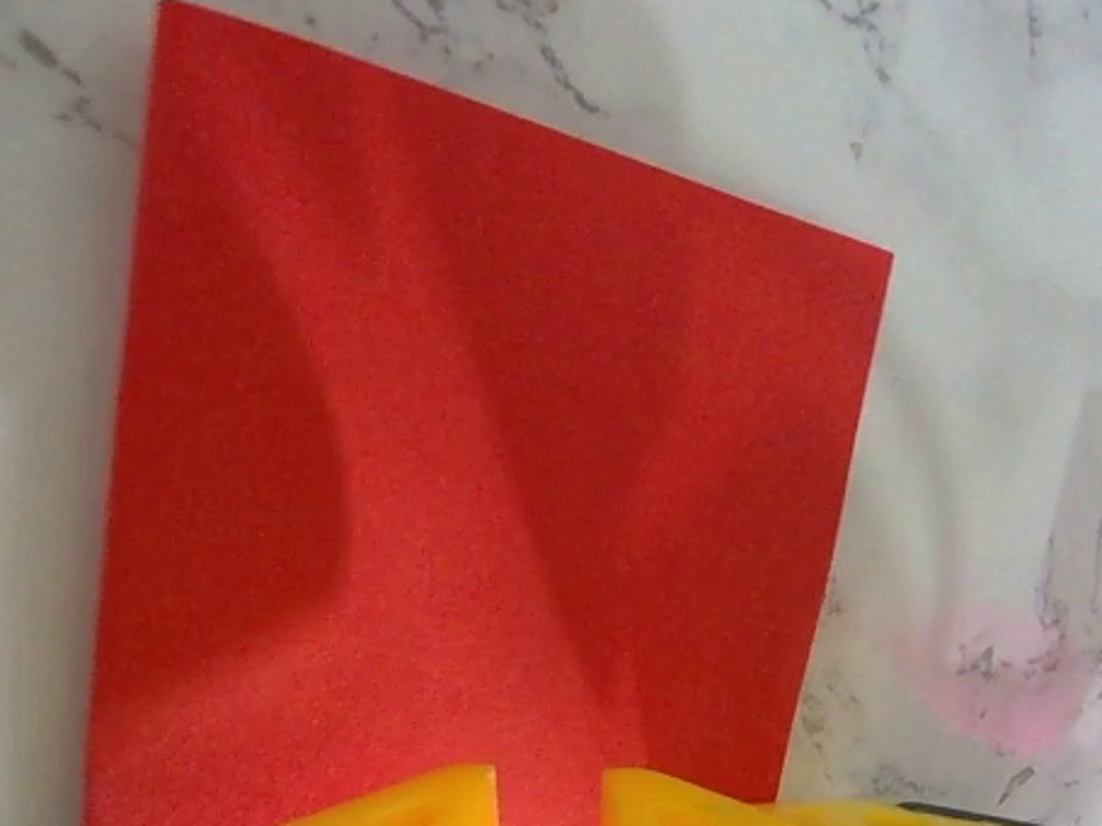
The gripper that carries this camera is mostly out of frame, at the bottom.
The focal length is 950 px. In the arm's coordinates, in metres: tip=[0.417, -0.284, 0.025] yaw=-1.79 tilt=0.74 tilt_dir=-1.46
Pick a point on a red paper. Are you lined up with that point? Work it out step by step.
Red paper: at (488, 398)
Spot straight below the gripper: (486, 772)
Gap right in the picture ≈ 0.000 m
Gap up in the picture ≈ 0.041 m
Picture right, in the arm's axes = (cos(yaw), sin(yaw)) = (cos(-1.79), sin(-1.79)) = (-0.217, -0.976)
Picture up, in the arm's axes = (-sin(yaw), cos(yaw)) = (0.976, -0.217)
Move = gap right * picture right + gap up * picture up = 0.000 * (-0.217, -0.976) + 0.041 * (0.976, -0.217) = (0.040, -0.009) m
Goal = tip + move = (0.417, -0.284) + (0.040, -0.009) = (0.457, -0.293) m
Distance to move = sqrt(0.040^2 + (-0.009)^2) = 0.041 m
Lined up (within 0.02 m)? 0.041 >= 0.02, so no
